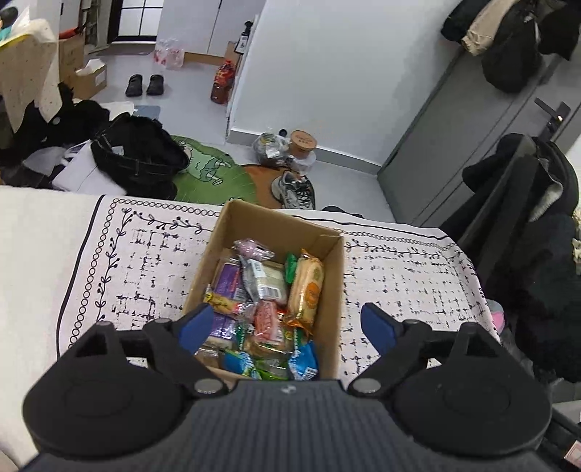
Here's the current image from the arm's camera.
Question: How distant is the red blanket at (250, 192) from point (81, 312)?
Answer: Not in view

Question: Which of the sneaker at (294, 189) or point (158, 34) is the shorter distance from the camera?
Answer: The sneaker at (294, 189)

Question: Measure how far point (90, 397) and point (305, 310) are from each other.
Answer: Approximately 281 millimetres

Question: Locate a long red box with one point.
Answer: Not in this picture

Question: As seen in the photo, which lies farther from the camera: point (232, 94) or point (224, 255)?
Answer: Point (232, 94)

Question: Check if point (365, 357) is closer to camera than the blue pack at (303, 361).
Answer: No

Question: Point to a purple pack, then give the depth in millimeters.
Answer: (229, 280), 328 millimetres

